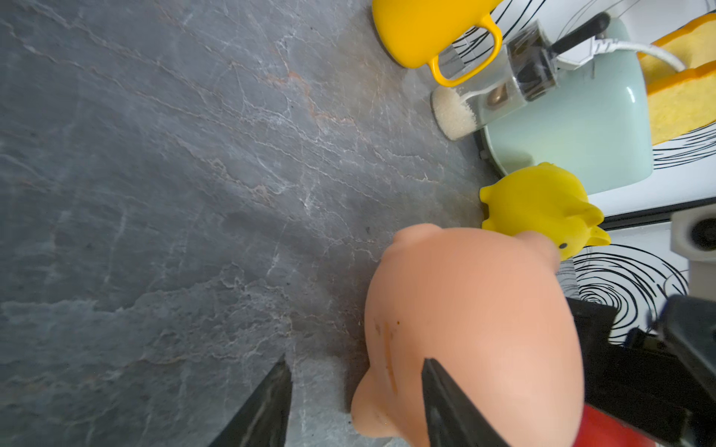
The fingertips lie closer to one of the pink piggy bank seen at (x=466, y=303) and the yellow piggy bank seen at (x=538, y=200): the pink piggy bank.
